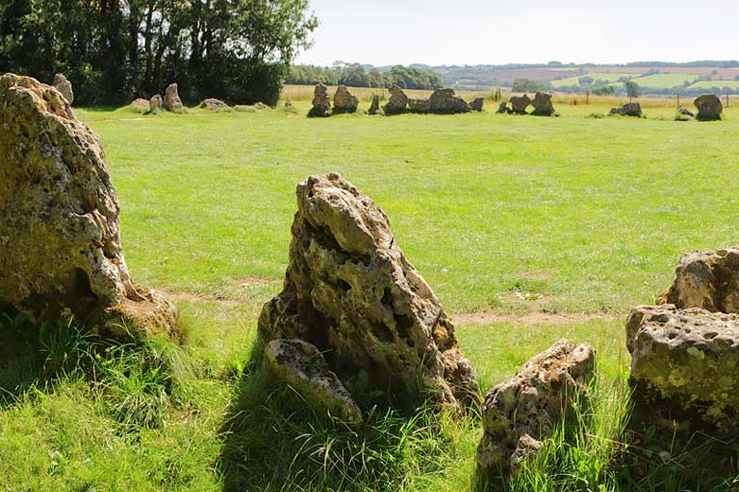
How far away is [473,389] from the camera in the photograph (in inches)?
297

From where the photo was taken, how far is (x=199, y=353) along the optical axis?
866 centimetres

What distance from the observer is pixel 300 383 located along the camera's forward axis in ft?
23.8

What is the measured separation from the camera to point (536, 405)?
600 centimetres

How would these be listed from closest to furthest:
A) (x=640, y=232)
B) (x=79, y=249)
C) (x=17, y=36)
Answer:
(x=79, y=249), (x=640, y=232), (x=17, y=36)

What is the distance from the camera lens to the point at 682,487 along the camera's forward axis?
5655mm

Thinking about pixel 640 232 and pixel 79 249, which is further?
pixel 640 232

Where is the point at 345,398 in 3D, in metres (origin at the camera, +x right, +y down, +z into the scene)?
(-0.19, 1.35, 7.03)

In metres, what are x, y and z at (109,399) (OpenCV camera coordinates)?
(-2.47, 1.49, 7.96)

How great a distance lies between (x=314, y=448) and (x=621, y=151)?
1077 inches

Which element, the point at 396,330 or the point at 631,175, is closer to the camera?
the point at 396,330

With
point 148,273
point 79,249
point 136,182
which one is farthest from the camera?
point 136,182

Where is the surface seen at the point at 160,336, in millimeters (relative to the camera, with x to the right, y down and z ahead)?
(-2162, 957, 8643)

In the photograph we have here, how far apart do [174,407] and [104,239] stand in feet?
7.32

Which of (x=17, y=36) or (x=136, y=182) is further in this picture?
(x=17, y=36)

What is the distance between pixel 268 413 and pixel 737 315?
4.19 m

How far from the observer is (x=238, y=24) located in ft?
205

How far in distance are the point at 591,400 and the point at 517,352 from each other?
3254 mm

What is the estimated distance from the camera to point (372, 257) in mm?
7489

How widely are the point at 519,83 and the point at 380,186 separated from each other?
4519cm

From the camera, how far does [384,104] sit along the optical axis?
5414cm

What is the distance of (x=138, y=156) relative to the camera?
1104 inches

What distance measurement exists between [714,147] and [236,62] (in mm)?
41173
